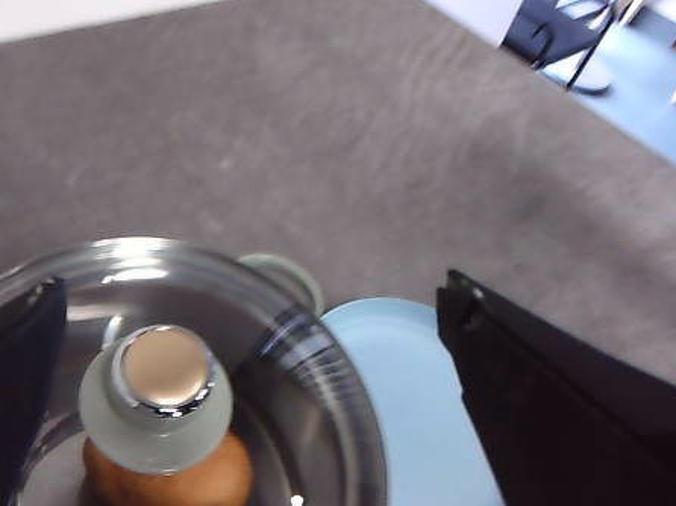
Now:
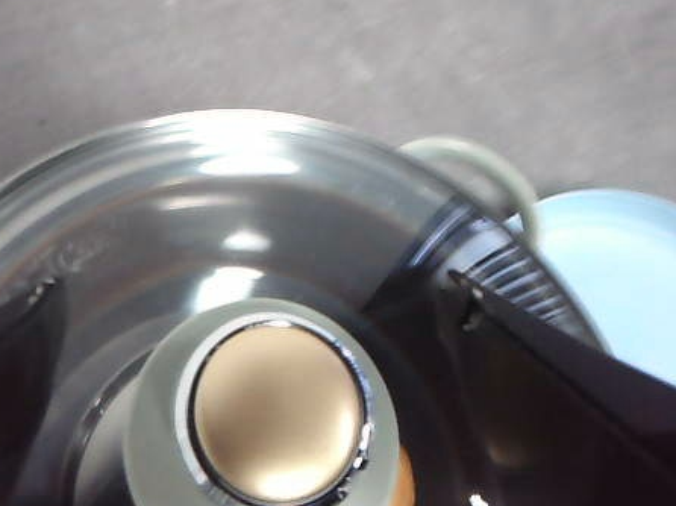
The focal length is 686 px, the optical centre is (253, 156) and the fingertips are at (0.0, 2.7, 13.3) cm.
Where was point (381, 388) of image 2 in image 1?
[221, 372]
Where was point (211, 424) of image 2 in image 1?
[132, 373]
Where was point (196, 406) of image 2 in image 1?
[124, 366]
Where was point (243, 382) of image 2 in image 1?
[147, 355]
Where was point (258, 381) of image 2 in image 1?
[155, 355]
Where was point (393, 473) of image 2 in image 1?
[225, 414]
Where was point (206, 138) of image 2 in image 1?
[111, 255]
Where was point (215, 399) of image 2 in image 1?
[134, 362]
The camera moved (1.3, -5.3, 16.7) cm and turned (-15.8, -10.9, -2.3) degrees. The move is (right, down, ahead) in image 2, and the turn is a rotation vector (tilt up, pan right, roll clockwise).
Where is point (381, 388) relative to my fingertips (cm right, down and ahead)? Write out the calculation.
Same point in image 1: (221, 372)
Lens distortion: small
Corrected for the turn = (221, 372) rotated by (15.8, 10.9, 2.3) degrees = (347, 178)
Shift in y = 178 − 388 = -210 px
Pixels from centre = 178 − 156 = 22 px
Depth = (focal length × move down − pixels from centre × move ahead) ÷ shift = (686 × (-5.3) − 22 × 16.7) ÷ (-210) = (-3635.8 − 367.4) ÷ (-210) = -4003.2 ÷ (-210) = 19.1 cm
Right of the camera = (x − centre x) × depth ÷ focal length = (381 − 253) × 19.1 ÷ 686 = 3.6 cm
Down from the camera = (y − centre y) × depth ÷ focal length = (388 − 156) × 19.1 ÷ 686 = 6.5 cm
Offset = (right, down, depth) − fingertips = (3.6, 6.5, 19.1) − (0.0, 2.7, 13.3) = (3.6, 3.8, 5.8) cm
Would closing now pinch that exact spot? no
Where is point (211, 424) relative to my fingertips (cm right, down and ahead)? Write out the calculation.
Same point in image 1: (132, 373)
Lens distortion: small
Corrected for the turn = (132, 373) rotated by (15.8, 10.9, 2.3) degrees = (263, 173)
Shift in y = 173 − 424 = -251 px
Pixels from centre = 173 − 156 = 17 px
Depth = (focal length × move down − pixels from centre × move ahead) ÷ shift = (686 × (-5.3) − 17 × 16.7) ÷ (-251) = (-3635.8 − 283.9) ÷ (-251) = -3919.7 ÷ (-251) = 15.6 cm
Right of the camera = (x − centre x) × depth ÷ focal length = (211 − 253) × 15.6 ÷ 686 = -1.0 cm
Down from the camera = (y − centre y) × depth ÷ focal length = (424 − 156) × 15.6 ÷ 686 = 6.1 cm
Offset = (right, down, depth) − fingertips = (-1.0, 6.1, 15.6) − (0.0, 2.7, 13.3) = (-1.0, 3.4, 2.3) cm
Would closing now pinch that exact spot? no
